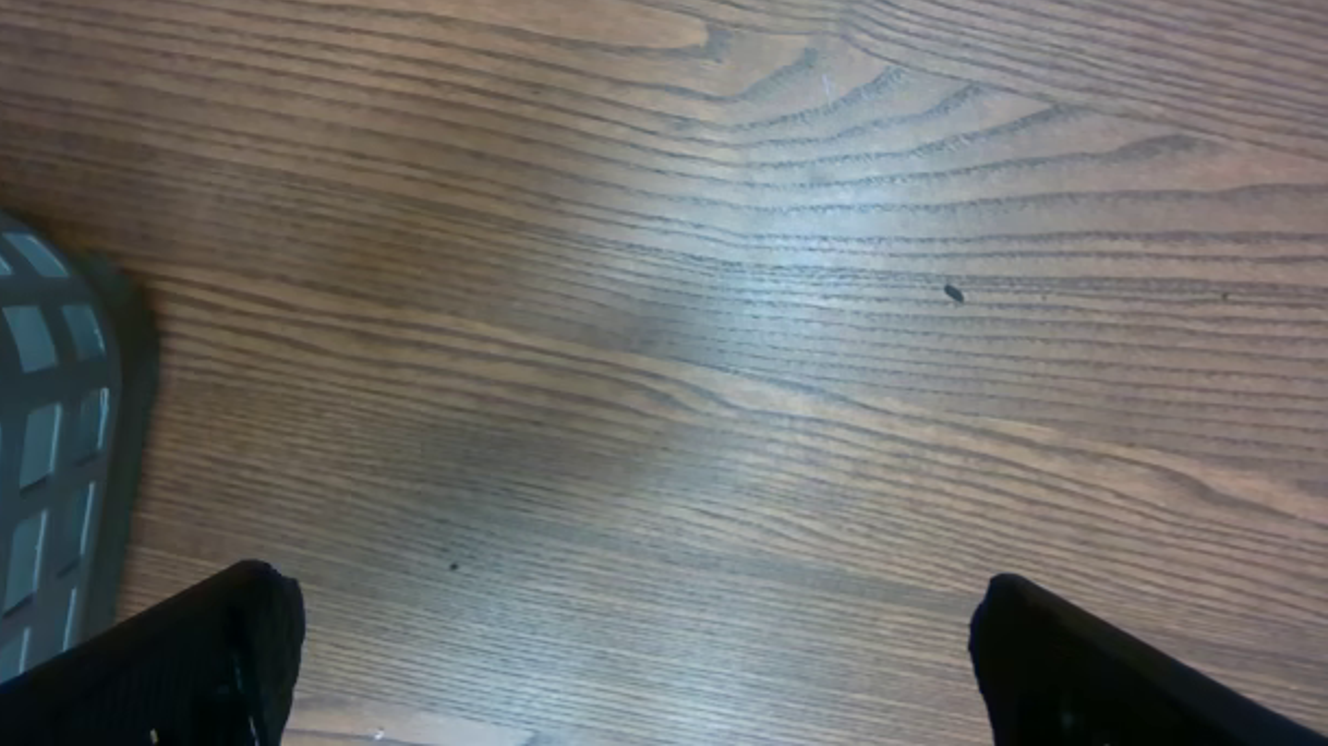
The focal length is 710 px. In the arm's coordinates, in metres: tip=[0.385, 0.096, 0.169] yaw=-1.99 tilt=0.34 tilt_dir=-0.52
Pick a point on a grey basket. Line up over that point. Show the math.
Grey basket: pixel (35, 365)
Going straight down, the gripper lands at: (614, 389)
Error right in the picture ≈ -0.151 m
Error up in the picture ≈ 0.019 m
Picture right, in the arm's axes = (cos(yaw), sin(yaw)) = (cos(-1.99), sin(-1.99)) = (-0.407, -0.913)
Picture up, in the arm's axes = (-sin(yaw), cos(yaw)) = (0.913, -0.407)
Move = error right × picture right + error up × picture up = -0.151 × (-0.407, -0.913) + 0.019 × (0.913, -0.407) = (0.079, 0.130) m
Goal = tip + move = (0.385, 0.096) + (0.079, 0.130) = (0.464, 0.226) m
Distance to move = √(0.079² + 0.130²) = 0.152 m
Lined up already (within 0.02 m)? 0.152 ≥ 0.02, so no
